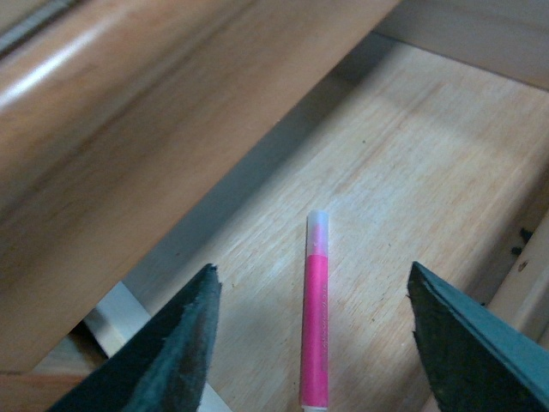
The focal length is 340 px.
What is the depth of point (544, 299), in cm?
14.1
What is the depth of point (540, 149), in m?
0.259
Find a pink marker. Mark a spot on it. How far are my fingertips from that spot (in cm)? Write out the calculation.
Where the fingertips would meet: pixel (308, 273), depth ≈ 10.2 cm
Pink marker: pixel (315, 299), depth ≈ 23.3 cm
Forward = object depth - fingertip depth = 23.3 - 10.2 = 13.1 cm
Right of the fingertips ≈ 1.8 cm
Down from the fingertips ≈ 4.2 cm
Distance = sqrt(forward^2 + right^2 + down^2) = sqrt(13.1^2 + 1.8^2 + 4.2^2) = 13.9 cm
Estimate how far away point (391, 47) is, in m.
0.341
